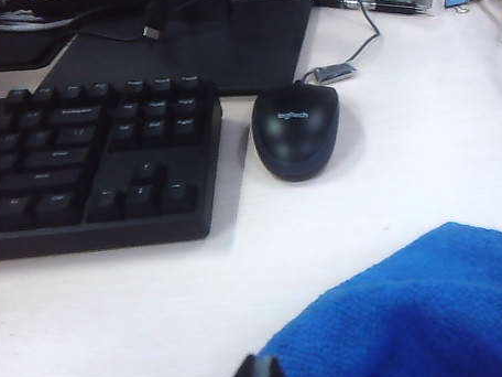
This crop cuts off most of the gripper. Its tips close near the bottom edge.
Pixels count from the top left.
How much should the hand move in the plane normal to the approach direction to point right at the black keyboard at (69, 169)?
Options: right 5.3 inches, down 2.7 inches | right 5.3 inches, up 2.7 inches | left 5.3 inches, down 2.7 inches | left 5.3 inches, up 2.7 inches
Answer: left 5.3 inches, down 2.7 inches
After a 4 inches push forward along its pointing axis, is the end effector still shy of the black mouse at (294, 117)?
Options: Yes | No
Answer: Yes
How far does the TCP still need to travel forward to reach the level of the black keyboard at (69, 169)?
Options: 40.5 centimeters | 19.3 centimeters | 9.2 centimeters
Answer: 19.3 centimeters
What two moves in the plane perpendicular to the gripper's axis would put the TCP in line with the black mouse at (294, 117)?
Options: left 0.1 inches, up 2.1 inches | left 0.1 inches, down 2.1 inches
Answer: left 0.1 inches, down 2.1 inches
